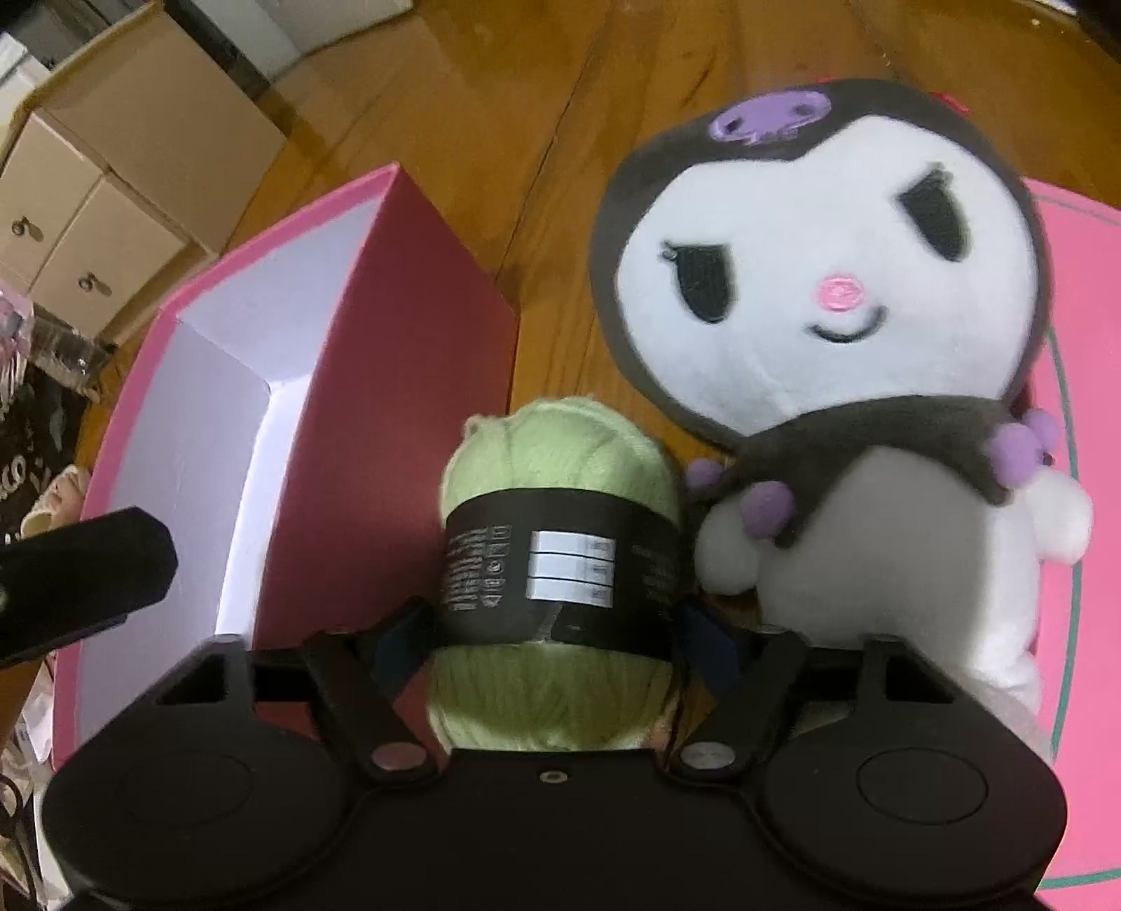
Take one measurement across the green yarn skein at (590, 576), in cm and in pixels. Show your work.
Physical size ≈ 6.1 cm
Opposite edges: (442, 572), (676, 579)
Apparent size = √((676 − 442)² + (579 − 572)²) = 234 px
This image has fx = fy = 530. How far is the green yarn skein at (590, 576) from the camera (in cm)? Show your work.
Depth = focal length × physical size / apparent size = 530 × 6.1 / 234 = 13.8 cm
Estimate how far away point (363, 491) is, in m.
0.14
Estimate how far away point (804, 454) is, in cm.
10.8
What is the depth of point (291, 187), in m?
0.50
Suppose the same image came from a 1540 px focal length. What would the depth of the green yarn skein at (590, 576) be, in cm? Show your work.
Depth = focal length × physical size / apparent size = 1540 × 6.1 / 234 = 40.1 cm
